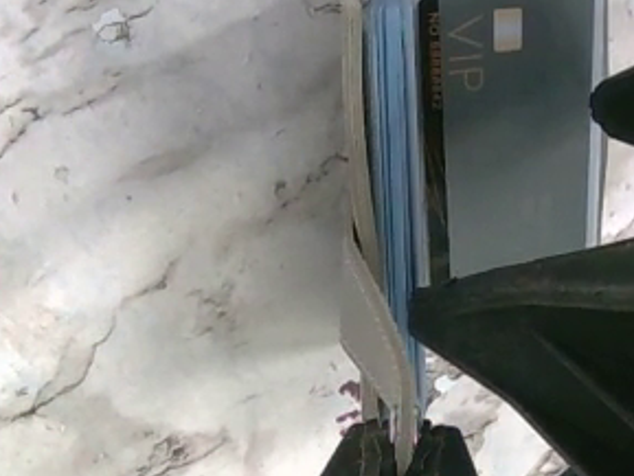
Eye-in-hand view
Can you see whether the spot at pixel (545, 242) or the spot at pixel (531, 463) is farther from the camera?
spot at pixel (531, 463)
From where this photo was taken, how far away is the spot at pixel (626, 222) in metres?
0.299
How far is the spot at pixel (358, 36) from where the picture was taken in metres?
0.223
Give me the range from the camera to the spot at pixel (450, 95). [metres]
0.234
